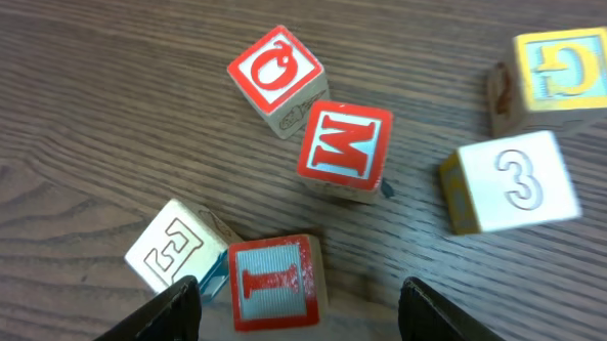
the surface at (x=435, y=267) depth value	134 mm
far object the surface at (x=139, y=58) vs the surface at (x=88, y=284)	The surface at (x=139, y=58)
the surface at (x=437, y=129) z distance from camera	147 mm
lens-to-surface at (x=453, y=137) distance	145 mm
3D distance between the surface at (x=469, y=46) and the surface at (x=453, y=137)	45 mm
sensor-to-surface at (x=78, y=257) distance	160 mm
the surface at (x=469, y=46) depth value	154 mm
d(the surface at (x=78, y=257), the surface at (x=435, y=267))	166 mm
